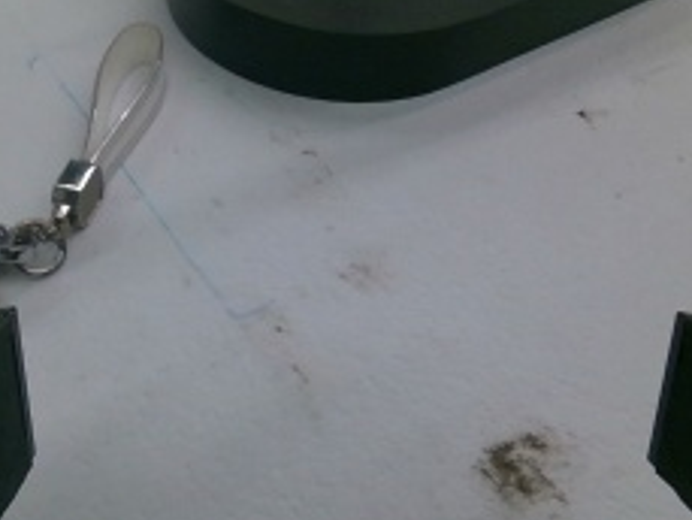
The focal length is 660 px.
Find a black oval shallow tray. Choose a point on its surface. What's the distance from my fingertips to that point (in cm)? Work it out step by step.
Where the fingertips would meet: pixel (331, 342), depth ≈ 11.4 cm
Black oval shallow tray: pixel (361, 43), depth ≈ 23.4 cm
Ahead = object depth - fingertip depth = 23.4 - 11.4 = 12.0 cm
Right of the fingertips ≈ 2.1 cm
Down from the fingertips ≈ -9.9 cm
Straight-line distance = sqrt(ahead^2 + right^2 + down^2) = sqrt(12.0^2 + 2.1^2 + (-9.9)^2) = 15.7 cm
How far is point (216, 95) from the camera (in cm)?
25.3
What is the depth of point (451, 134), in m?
0.250
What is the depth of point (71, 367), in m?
0.182
